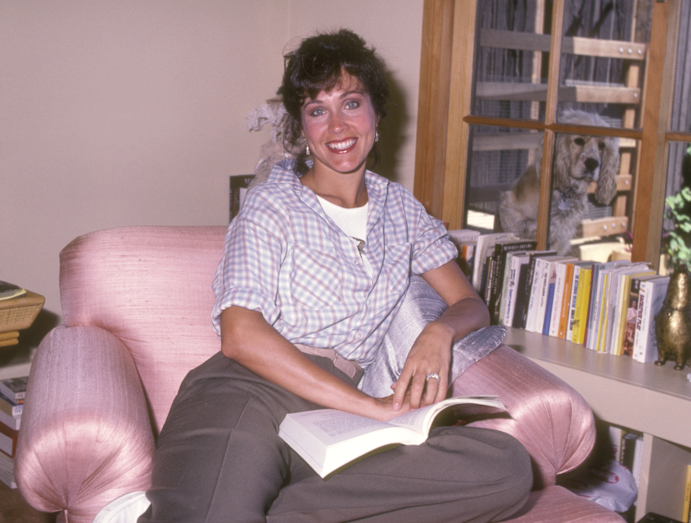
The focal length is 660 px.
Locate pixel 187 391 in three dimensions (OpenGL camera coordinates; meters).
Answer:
(-0.28, -0.23, -1.18)

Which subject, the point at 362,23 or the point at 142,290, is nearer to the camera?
the point at 142,290

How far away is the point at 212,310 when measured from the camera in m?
1.29

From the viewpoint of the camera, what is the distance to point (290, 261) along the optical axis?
1.30 meters

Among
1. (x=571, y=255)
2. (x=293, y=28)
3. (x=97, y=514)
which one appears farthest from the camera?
(x=293, y=28)

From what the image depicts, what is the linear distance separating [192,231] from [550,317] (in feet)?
3.34

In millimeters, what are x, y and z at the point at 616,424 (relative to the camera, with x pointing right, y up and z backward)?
(645, -386, -1566)

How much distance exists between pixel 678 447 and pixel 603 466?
0.84 ft

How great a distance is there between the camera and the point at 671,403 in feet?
4.83

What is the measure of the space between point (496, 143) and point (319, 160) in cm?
94

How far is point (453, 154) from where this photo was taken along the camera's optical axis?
2.27 metres

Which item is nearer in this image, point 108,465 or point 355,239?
point 108,465

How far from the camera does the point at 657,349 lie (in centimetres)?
167

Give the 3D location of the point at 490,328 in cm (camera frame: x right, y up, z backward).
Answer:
(30, -14, -137)

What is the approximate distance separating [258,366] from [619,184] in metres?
1.26

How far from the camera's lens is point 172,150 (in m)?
2.45

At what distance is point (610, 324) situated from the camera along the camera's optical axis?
173cm

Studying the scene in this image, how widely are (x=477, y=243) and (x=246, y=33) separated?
1307mm

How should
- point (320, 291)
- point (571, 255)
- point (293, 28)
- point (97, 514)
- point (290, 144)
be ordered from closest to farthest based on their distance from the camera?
1. point (97, 514)
2. point (320, 291)
3. point (290, 144)
4. point (571, 255)
5. point (293, 28)

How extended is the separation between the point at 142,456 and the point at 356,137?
769mm

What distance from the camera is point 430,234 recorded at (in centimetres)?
155

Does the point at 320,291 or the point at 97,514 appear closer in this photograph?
the point at 97,514

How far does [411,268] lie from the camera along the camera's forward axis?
1523mm
